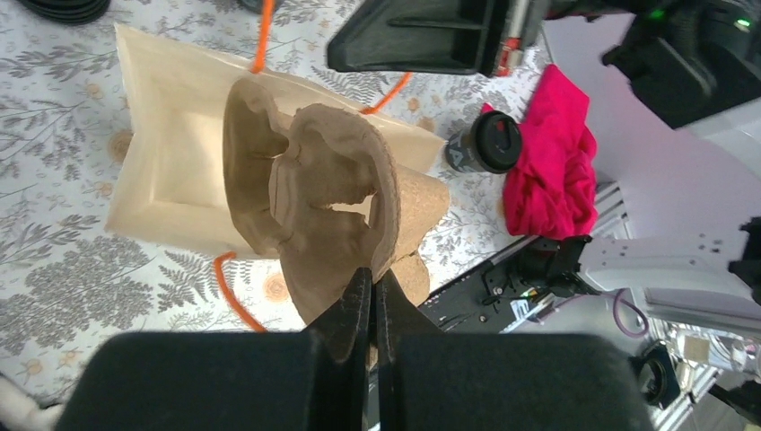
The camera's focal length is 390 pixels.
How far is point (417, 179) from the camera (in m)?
0.15
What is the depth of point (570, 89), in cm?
73.9
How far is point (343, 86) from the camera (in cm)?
55.3
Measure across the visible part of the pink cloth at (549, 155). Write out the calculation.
Physical size: about 32.6 cm
Opposite edges: (548, 66), (550, 237)
Size in pixels = sqrt((550 - 548)^2 + (237 - 66)^2) = 171 px
